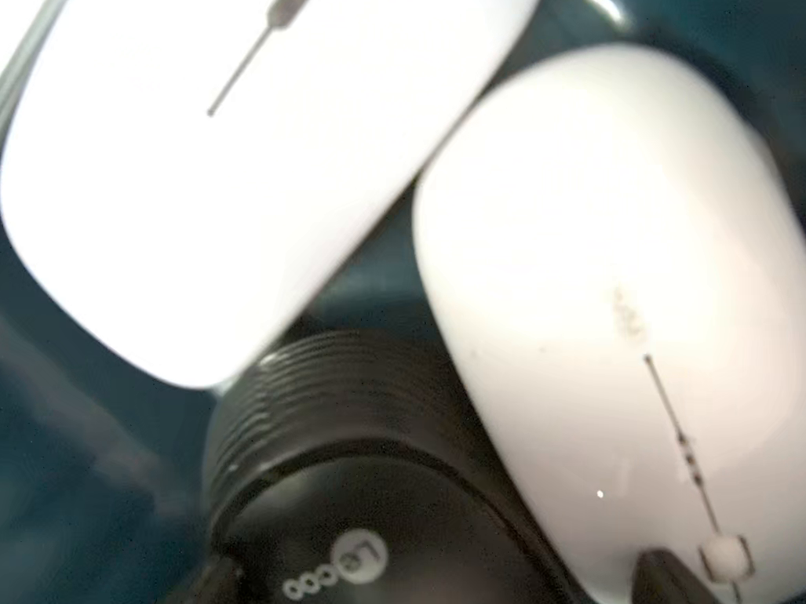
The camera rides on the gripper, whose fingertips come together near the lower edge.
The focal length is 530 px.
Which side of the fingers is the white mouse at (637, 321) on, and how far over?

Should be 3 cm right.

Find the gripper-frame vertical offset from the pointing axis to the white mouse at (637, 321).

Jog 5 cm up.

